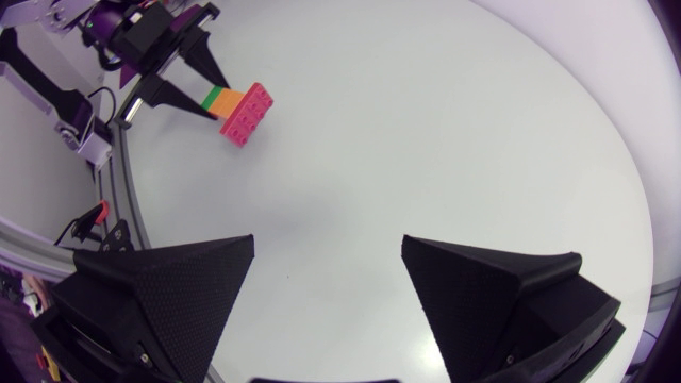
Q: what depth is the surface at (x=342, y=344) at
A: 20.5 centimetres from the camera.
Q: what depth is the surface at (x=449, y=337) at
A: 6.4 centimetres from the camera.
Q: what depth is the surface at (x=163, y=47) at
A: 16.0 centimetres from the camera.
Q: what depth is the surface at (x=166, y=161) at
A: 32.3 centimetres from the camera.
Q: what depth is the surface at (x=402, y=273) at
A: 22.8 centimetres from the camera.
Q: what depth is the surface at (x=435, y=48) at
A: 35.3 centimetres from the camera.
